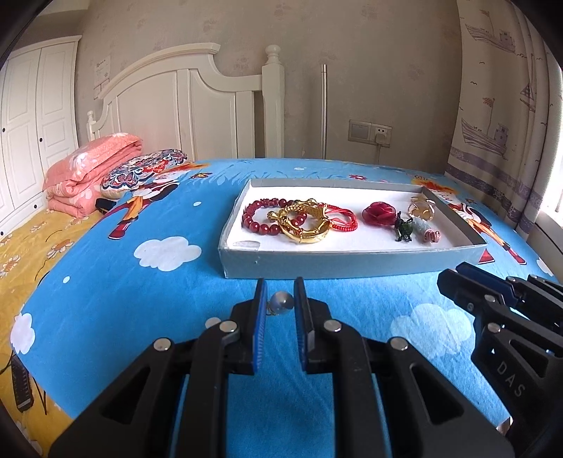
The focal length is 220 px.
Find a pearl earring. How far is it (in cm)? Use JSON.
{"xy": [280, 302], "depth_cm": 12.1}
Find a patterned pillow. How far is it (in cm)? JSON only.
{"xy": [140, 169], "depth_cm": 59.9}
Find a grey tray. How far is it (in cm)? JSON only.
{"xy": [317, 265], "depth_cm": 17.4}
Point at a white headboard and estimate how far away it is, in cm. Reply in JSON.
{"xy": [183, 105], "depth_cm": 82.6}
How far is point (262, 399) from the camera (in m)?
0.10
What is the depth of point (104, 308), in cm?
14.2
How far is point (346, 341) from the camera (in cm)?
6.8
